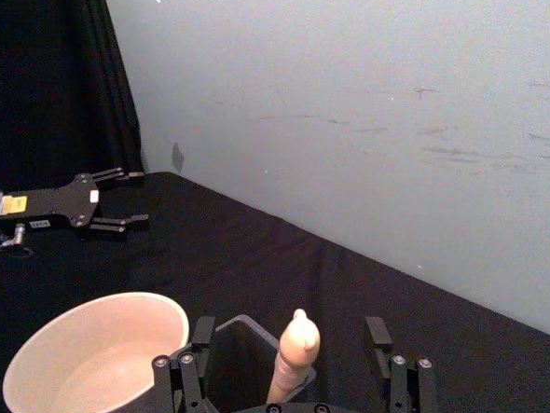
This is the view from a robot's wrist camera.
**Work out how much farther the handle at (294, 351) lies from the camera than the spot at (409, 375) does.**
~22 millimetres.

**in the picture how much farther away the spot at (153, 111) is than the spot at (514, 221)**
~554 millimetres.

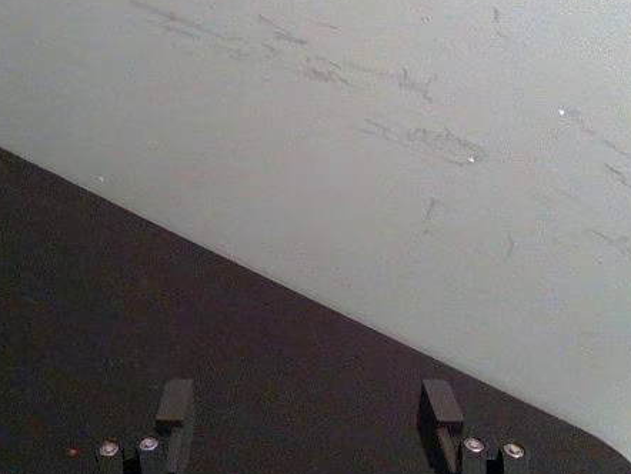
**Work out how much farther the spot at (321, 233) lies from the camera than the spot at (349, 44) does.**
~58 millimetres.

